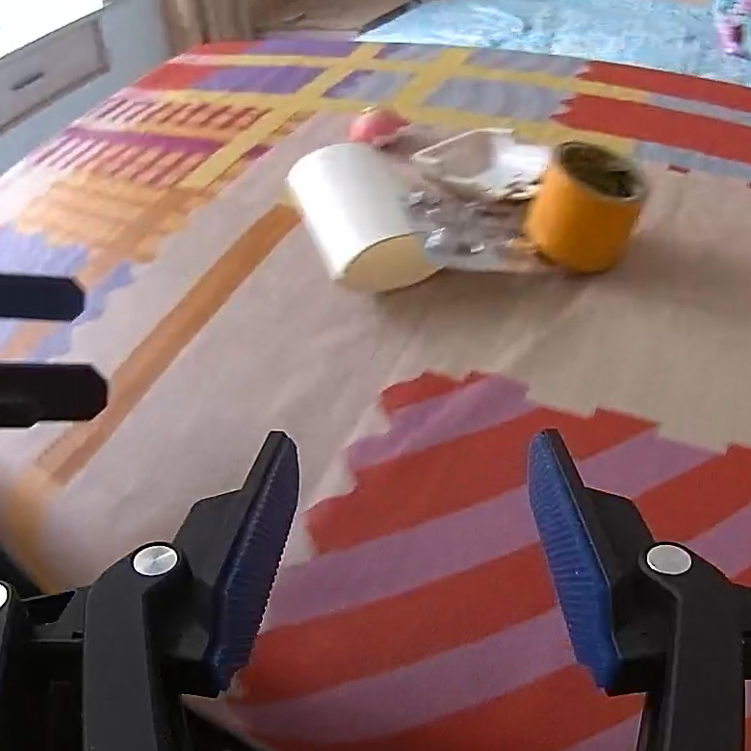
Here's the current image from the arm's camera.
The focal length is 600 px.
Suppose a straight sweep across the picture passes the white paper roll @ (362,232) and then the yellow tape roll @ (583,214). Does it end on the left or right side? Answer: right
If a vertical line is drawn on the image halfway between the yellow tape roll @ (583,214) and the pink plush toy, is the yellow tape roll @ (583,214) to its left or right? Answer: right
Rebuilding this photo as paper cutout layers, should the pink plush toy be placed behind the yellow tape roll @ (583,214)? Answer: yes
